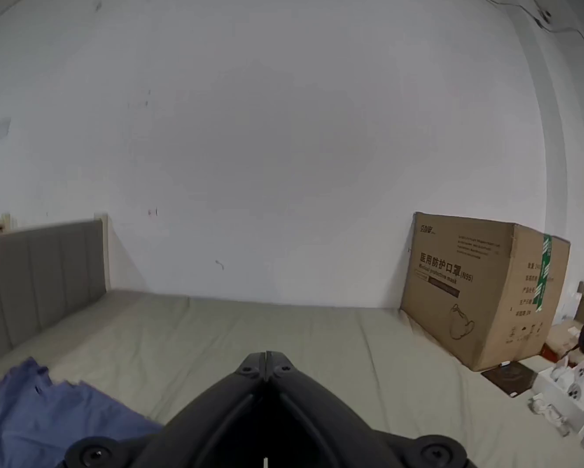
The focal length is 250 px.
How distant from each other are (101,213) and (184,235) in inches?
18.38

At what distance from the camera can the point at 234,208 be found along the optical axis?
3.514ft

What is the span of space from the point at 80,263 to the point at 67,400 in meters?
0.67

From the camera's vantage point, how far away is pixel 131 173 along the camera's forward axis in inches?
39.01

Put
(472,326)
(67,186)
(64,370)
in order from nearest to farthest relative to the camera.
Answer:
(64,370)
(472,326)
(67,186)

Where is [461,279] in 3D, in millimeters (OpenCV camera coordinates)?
(647, 156, 800)

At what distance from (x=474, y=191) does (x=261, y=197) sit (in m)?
1.21

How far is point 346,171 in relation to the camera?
1112mm

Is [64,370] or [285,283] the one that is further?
[285,283]

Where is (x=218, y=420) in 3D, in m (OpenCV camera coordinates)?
(-0.021, 0.055, 0.058)

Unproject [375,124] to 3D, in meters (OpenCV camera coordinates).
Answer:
(0.414, -0.529, 1.104)

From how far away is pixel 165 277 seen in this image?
1.06 metres

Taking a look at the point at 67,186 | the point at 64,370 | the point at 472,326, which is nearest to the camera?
the point at 64,370

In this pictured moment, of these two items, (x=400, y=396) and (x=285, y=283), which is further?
(x=285, y=283)

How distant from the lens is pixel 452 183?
118.4cm

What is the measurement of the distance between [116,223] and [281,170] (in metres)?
0.83

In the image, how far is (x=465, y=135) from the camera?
1162 millimetres

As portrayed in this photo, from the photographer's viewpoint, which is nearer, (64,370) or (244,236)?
(64,370)

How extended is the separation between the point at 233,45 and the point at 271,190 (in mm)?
774

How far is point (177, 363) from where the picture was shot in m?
0.56

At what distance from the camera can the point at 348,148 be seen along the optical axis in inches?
43.42

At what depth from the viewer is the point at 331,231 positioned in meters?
1.13

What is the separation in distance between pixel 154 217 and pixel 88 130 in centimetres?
63.2
